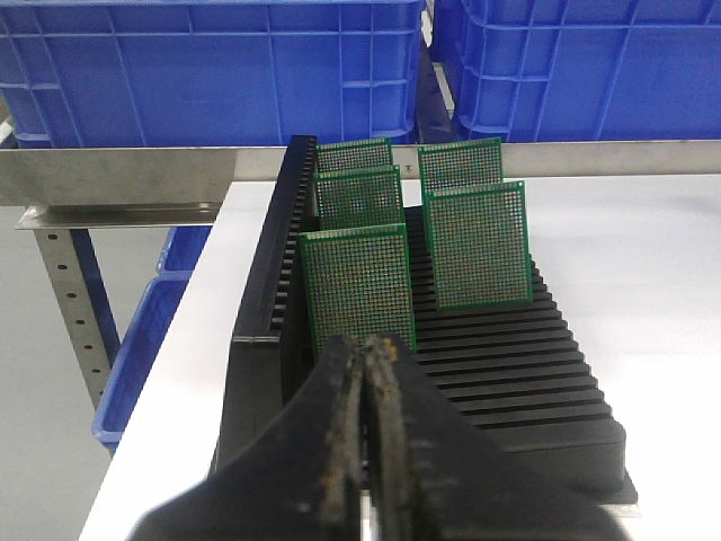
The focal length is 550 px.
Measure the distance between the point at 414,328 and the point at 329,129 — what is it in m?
0.312

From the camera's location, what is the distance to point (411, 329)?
0.315 metres

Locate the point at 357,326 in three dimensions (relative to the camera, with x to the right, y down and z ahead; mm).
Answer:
(-2, 46, 316)

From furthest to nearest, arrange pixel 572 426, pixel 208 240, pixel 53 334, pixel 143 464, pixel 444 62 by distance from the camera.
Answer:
1. pixel 53 334
2. pixel 444 62
3. pixel 208 240
4. pixel 143 464
5. pixel 572 426

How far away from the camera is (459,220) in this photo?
1.113 feet

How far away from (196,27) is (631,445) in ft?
1.539

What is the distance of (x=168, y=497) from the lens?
0.272 m

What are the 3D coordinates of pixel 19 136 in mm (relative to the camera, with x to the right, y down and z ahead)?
(-351, -111, 572)

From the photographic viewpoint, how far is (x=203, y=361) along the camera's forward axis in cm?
35.3

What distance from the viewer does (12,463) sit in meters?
1.122

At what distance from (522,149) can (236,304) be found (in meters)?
0.344

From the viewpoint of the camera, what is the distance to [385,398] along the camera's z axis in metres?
0.094

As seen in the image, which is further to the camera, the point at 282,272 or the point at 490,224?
the point at 490,224

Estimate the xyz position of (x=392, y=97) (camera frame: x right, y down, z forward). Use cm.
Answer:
(3.1, -14.7, 55.1)

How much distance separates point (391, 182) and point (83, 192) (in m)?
0.386

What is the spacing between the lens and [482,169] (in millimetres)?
401

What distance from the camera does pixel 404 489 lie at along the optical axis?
0.244 ft

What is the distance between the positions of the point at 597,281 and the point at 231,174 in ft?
1.226

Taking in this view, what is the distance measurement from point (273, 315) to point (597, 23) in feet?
1.421

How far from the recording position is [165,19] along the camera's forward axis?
1.633 feet

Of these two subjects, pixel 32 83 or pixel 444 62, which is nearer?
pixel 32 83

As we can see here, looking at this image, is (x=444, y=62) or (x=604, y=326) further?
(x=444, y=62)

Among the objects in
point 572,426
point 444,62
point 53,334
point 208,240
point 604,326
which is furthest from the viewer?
point 53,334
